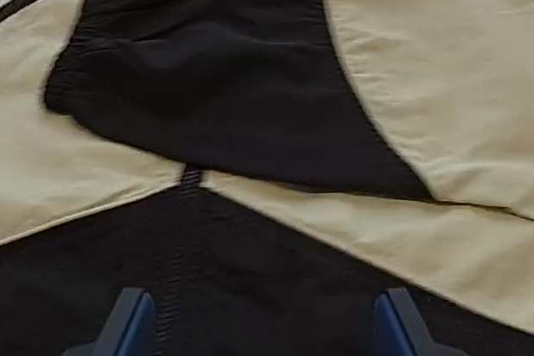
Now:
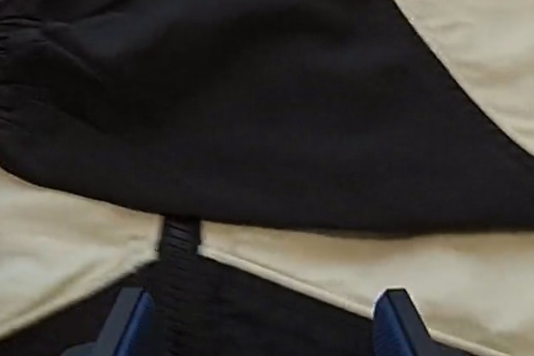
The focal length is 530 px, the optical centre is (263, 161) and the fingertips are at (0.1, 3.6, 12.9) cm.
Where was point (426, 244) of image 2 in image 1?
[331, 197]
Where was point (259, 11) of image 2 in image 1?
[254, 54]
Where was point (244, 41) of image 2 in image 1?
[242, 71]
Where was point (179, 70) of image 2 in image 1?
[201, 82]
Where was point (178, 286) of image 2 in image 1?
[185, 201]
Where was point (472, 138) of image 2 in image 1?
[367, 143]
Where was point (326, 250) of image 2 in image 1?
[273, 191]
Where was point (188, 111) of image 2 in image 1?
[203, 107]
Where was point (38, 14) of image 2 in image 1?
[109, 30]
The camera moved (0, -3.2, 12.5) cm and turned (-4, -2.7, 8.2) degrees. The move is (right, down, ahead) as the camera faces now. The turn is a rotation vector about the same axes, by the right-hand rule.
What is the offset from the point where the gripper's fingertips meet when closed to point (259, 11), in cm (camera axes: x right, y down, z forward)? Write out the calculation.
In image 1: (254, 54)
Lens distortion: small
Without the rotation = (254, 54) rotated by (4, 2.7, -8.2) degrees = (261, 16)
Parallax in y = 16 - 11 = 5 px, too small to triangulate
Depth ~ 20.1 cm
Right of the camera ~ -0.2 cm
Down from the camera ~ -5.9 cm
Offset = (right, down, depth) - fingertips = (-0.2, -5.9, 20.1) - (0.1, 3.6, 12.9) = (-0.3, -9.5, 7.2) cm
Would the fingertips close on that exact spot? no
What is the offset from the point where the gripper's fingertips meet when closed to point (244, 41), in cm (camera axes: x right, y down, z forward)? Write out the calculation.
In image 1: (242, 71)
Lens distortion: small
Without the rotation = (242, 71) rotated by (4, 2.7, -8.2) degrees = (251, 35)
Parallax in x = 251 - 244 = 7 px, too small to triangulate
Depth ~ 19.7 cm
Right of the camera = (x - centre x) * depth / focal length = (244 - 263) * 19.7 / 530 = -0.7 cm
Down from the camera = (y - centre y) * depth / focal length = (41 - 161) * 19.7 / 530 = -4.5 cm
Offset = (right, down, depth) - fingertips = (-0.7, -4.5, 19.7) - (0.1, 3.6, 12.9) = (-0.8, -8.1, 6.8) cm
Would the fingertips close on that exact spot? no
